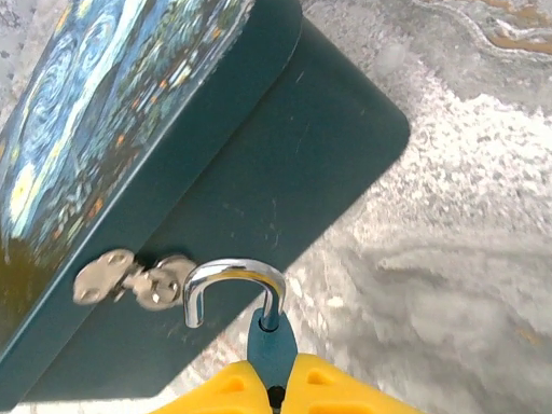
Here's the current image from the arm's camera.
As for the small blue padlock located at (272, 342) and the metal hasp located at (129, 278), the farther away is the metal hasp.
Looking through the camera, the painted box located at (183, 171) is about 10.2 centimeters away.
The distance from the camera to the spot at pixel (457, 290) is 11.4 centimeters.
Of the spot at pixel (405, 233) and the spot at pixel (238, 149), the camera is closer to the spot at pixel (238, 149).
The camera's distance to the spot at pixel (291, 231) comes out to 14.2 centimeters.
